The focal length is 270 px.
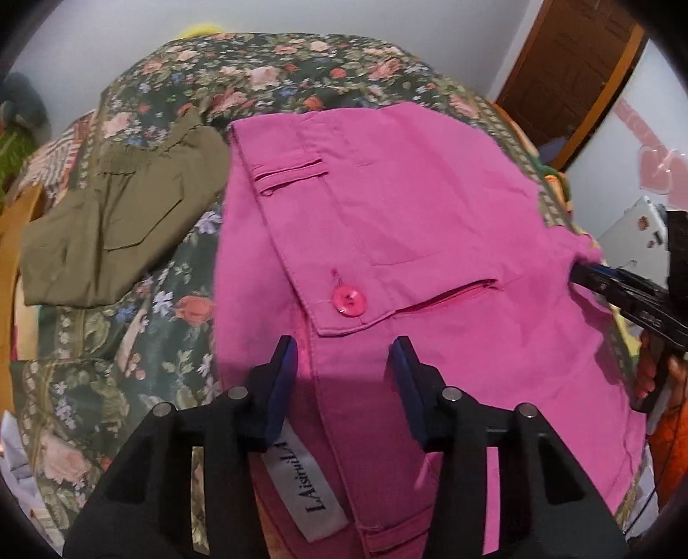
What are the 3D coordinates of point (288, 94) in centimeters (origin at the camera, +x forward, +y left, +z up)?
(31.6, 8.4, 26.9)

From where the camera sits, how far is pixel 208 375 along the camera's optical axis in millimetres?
113

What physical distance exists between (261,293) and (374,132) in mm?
156

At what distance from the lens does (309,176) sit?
0.158 meters

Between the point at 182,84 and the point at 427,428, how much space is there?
495mm

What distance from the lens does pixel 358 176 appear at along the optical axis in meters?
0.169

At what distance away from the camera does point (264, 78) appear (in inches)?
12.28

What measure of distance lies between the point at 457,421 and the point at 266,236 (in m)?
0.120

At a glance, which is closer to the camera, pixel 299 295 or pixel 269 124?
pixel 299 295

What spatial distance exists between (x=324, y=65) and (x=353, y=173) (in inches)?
13.65

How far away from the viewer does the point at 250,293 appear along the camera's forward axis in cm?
11.7

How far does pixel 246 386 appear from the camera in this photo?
3.14 inches

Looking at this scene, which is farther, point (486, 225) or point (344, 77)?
point (344, 77)

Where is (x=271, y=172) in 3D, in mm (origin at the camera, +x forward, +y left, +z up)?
(151, 46, 65)

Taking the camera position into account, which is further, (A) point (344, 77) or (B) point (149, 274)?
(A) point (344, 77)

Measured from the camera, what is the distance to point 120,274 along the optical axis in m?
0.189

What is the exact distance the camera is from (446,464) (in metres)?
0.051
